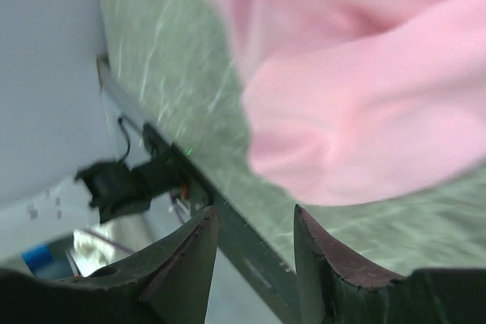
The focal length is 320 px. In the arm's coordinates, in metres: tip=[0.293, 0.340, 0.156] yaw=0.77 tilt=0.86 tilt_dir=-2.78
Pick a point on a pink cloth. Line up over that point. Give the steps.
Pink cloth: pixel (381, 118)
Spot straight below the gripper: (387, 136)
Offset right in the image ≈ -0.006 m
Offset up in the image ≈ 0.011 m
Image right, in the arm's axes = (cos(yaw), sin(yaw)) = (cos(0.77), sin(0.77)) = (0.718, 0.696)
Image up, in the arm's axes = (-sin(yaw), cos(yaw)) = (-0.696, 0.718)
Move = offset right * image right + offset up * image up = -0.006 * (0.718, 0.696) + 0.011 * (-0.696, 0.718) = (-0.012, 0.004) m
Goal = tip + move = (0.293, 0.340) + (-0.012, 0.004) = (0.281, 0.344) m
Distance to move = sqrt((-0.012)^2 + 0.004^2) = 0.013 m
Lined up before moving (within 0.02 m)? 0.013 < 0.02, so yes
